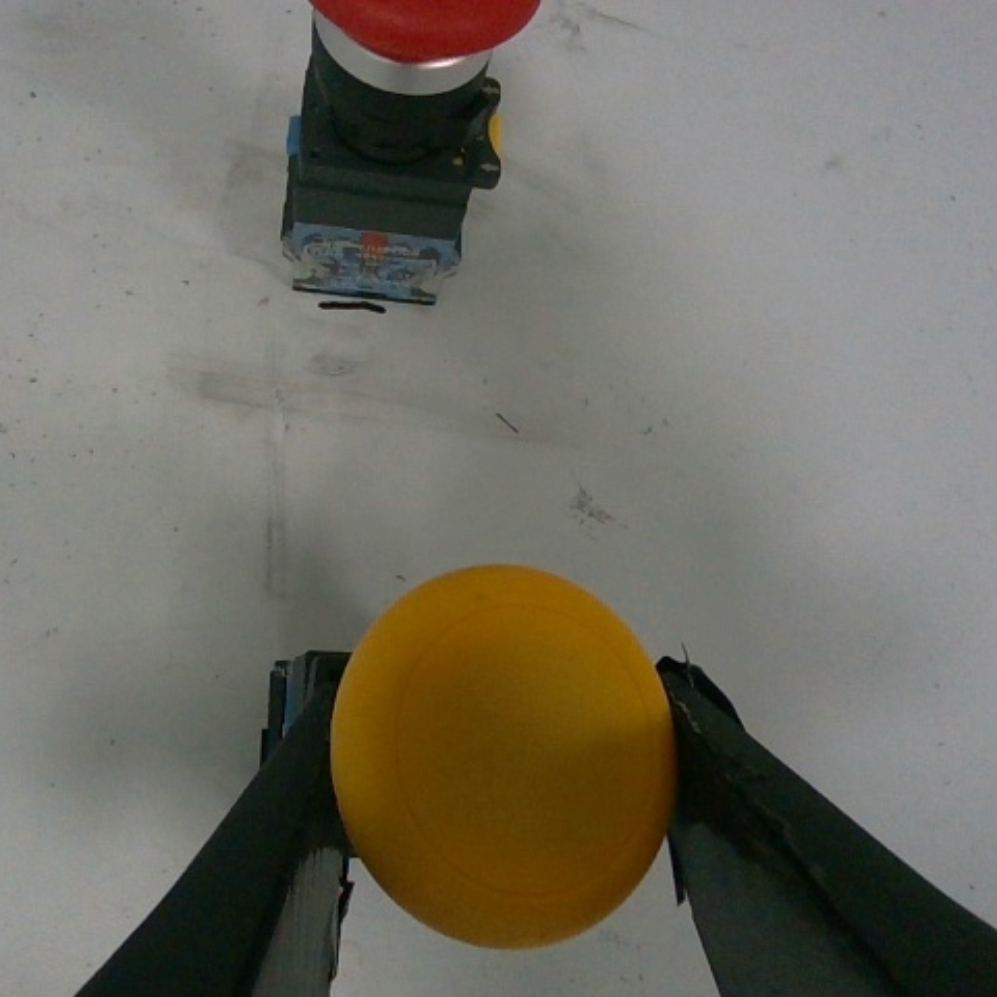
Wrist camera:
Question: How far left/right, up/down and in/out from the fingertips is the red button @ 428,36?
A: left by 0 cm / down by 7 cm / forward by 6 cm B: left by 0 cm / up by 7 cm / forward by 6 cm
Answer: B: left by 0 cm / up by 7 cm / forward by 6 cm

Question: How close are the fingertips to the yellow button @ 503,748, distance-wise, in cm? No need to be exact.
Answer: 2 cm

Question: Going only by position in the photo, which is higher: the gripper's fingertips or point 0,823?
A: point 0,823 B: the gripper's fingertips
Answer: B: the gripper's fingertips

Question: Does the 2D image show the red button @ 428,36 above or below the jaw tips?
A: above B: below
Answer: A: above

